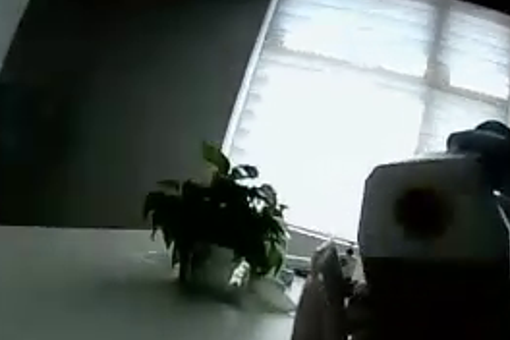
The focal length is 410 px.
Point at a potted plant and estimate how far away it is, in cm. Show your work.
Location: (223, 225)
Edges: (181, 181), (263, 276)
Size in the image = sqrt((263 - 181)^2 + (276 - 181)^2) = 125 px
True size ≈ 31.9 cm
Distance = focal length * true size / size in the image = 410 * 31.9 / 125 = 104.6 cm
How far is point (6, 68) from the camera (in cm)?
274.5
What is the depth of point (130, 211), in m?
2.529
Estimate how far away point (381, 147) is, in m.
2.544
